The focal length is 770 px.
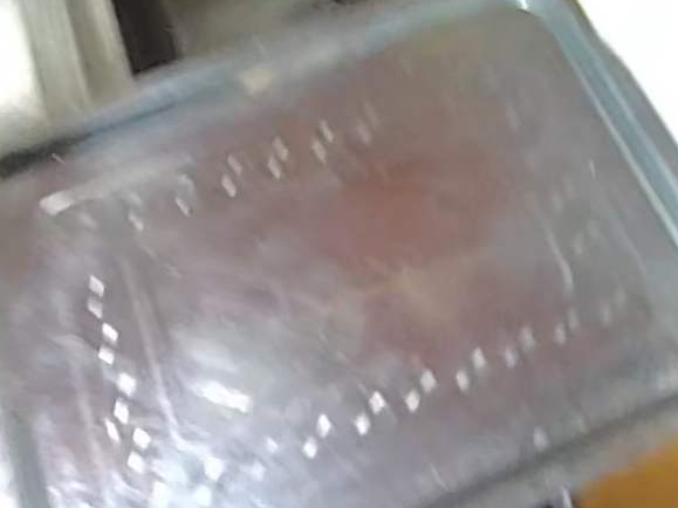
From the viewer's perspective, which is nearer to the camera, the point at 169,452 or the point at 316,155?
the point at 169,452

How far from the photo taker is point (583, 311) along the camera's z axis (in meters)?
0.364

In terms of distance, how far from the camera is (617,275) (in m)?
0.366

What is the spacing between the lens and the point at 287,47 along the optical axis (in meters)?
0.404

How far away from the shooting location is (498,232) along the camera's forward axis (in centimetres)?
37.9

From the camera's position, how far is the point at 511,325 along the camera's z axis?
0.366 metres

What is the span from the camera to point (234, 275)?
378 millimetres

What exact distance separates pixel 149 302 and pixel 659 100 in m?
0.295

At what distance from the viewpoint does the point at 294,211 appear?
385mm

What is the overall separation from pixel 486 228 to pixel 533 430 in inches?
3.81

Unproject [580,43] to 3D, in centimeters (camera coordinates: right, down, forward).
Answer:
(12.9, -11.3, 39.5)

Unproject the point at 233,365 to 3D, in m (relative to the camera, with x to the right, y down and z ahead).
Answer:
(-0.048, 0.050, 0.366)

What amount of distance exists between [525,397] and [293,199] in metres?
0.145

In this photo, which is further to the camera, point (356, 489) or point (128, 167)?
point (128, 167)

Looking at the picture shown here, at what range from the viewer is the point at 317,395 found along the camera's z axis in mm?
360

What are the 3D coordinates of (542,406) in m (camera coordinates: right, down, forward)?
(0.092, 0.067, 0.351)

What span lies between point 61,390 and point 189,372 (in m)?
0.058

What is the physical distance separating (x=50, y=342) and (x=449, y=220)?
198 mm

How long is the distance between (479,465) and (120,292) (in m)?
0.185

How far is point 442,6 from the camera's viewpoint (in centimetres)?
41.0

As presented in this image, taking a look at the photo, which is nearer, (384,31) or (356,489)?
(356,489)
